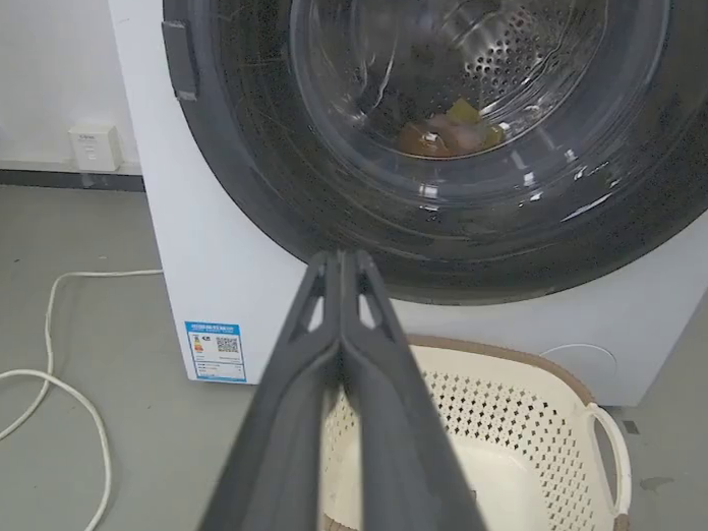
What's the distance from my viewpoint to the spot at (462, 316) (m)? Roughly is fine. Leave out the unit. 0.59
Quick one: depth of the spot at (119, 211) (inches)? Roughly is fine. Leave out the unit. 43
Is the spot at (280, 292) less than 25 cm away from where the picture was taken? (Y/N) N
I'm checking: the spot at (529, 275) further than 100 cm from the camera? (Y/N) N
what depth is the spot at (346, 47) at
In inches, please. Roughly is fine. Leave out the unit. 17
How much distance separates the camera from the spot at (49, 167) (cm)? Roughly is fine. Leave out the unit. 114
